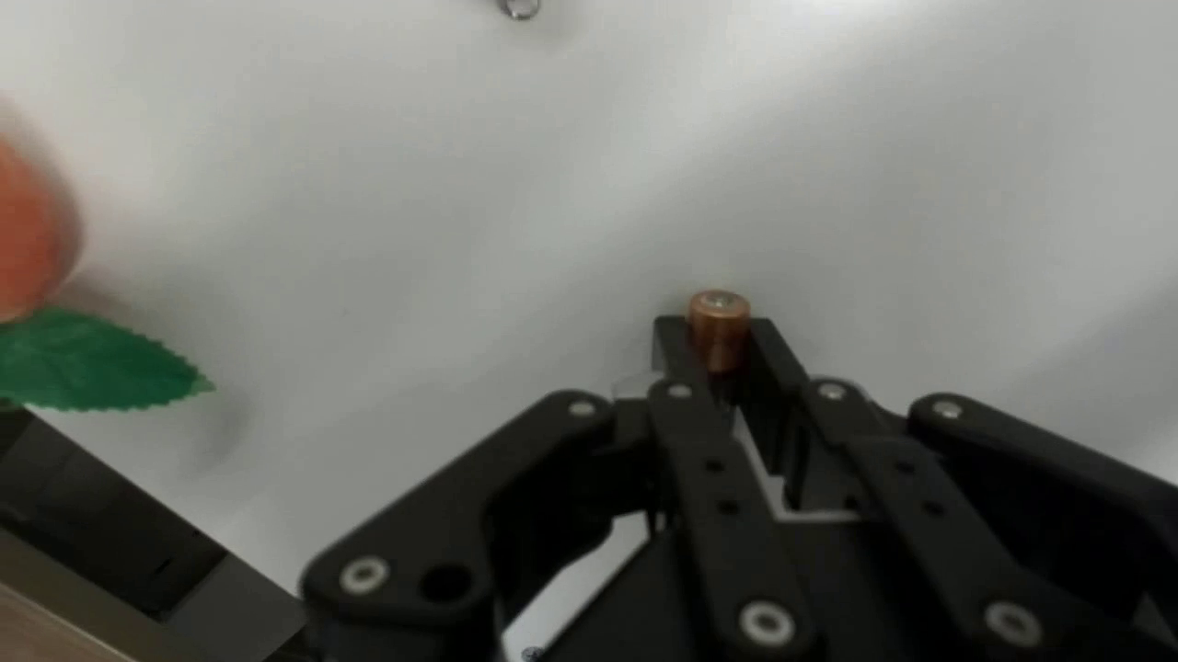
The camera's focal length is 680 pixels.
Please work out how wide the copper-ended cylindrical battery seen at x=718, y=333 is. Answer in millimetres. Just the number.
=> 13
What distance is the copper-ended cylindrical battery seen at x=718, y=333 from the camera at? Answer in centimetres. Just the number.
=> 15.3
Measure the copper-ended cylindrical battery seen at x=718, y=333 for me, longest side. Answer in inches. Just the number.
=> 0.8
